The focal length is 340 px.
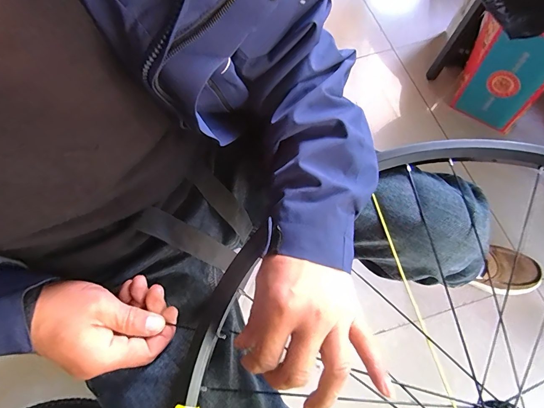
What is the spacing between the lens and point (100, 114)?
260 millimetres

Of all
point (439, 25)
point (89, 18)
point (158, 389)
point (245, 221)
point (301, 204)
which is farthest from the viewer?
point (439, 25)

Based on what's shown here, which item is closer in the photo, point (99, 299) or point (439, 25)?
point (99, 299)

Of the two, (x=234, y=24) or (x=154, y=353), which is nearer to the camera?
(x=234, y=24)

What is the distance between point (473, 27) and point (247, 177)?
84.8cm

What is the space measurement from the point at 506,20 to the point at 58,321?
91.1 centimetres

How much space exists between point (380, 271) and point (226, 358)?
0.688ft

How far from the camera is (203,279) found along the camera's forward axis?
0.473m

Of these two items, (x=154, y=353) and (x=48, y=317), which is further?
(x=154, y=353)

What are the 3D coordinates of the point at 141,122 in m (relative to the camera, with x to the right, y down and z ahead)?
(-0.116, -0.073, 0.302)

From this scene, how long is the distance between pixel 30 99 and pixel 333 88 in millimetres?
254

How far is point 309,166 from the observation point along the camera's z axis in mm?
303

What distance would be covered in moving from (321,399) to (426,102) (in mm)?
956

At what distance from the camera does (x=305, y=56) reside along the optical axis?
0.334m

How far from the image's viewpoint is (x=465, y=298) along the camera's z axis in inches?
29.21

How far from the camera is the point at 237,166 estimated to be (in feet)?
1.424

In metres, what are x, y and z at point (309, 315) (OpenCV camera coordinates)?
(0.029, 0.086, 0.262)

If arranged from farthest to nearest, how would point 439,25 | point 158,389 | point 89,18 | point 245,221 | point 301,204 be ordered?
point 439,25 > point 245,221 > point 158,389 > point 301,204 > point 89,18

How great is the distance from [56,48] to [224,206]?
0.840ft

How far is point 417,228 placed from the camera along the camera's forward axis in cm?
33.7

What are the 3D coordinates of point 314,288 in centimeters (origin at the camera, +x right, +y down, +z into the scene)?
(3.5, 6.8, 27.3)

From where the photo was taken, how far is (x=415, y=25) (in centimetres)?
116.7

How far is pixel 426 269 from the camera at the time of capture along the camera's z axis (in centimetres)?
35.3
